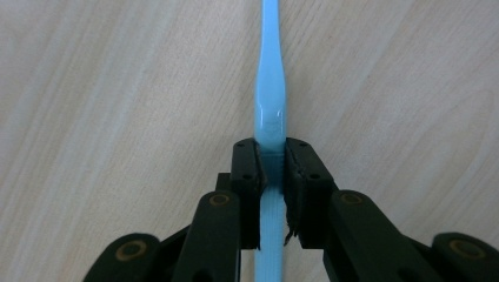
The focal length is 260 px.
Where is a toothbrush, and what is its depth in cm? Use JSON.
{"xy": [271, 85], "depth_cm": 9.6}
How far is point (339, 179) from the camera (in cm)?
11.8
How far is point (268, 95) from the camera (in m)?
0.091
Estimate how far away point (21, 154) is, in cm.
11.8
